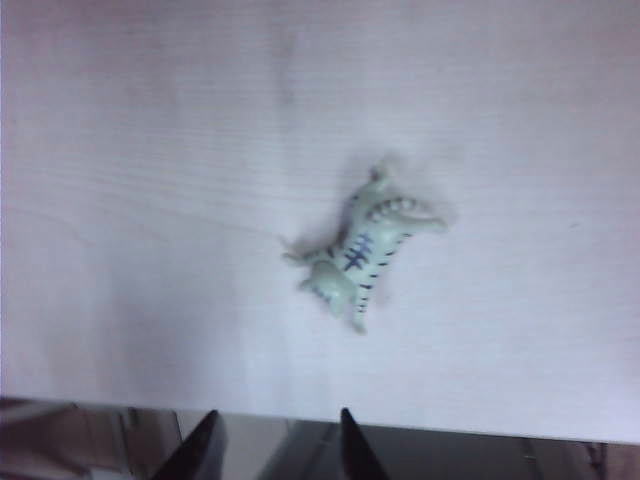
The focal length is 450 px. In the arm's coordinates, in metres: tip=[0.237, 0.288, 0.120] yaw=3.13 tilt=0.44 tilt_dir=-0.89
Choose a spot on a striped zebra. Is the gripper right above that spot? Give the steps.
Striped zebra: at (360, 255)
Where the gripper would land: (369, 290)
Gap right in the picture: about -0.002 m
Gap up in the picture: about 0.016 m
Picture right, in the arm's axes = (cos(yaw), sin(yaw)) = (cos(3.13), sin(3.13)) = (-1.000, 0.012)
Picture up, in the arm's axes = (-sin(yaw), cos(yaw)) = (-0.012, -1.000)
Move = gap right * picture right + gap up * picture up = -0.002 * (-1.000, 0.012) + 0.016 * (-0.012, -1.000) = (0.002, -0.016) m
New position = tip + move = (0.237, 0.288) + (0.002, -0.016) = (0.239, 0.272) m
Length of the move = sqrt(0.002^2 + (-0.016)^2) = 0.016 m
Lined up (within 0.02 m)? 0.016 < 0.02, so yes
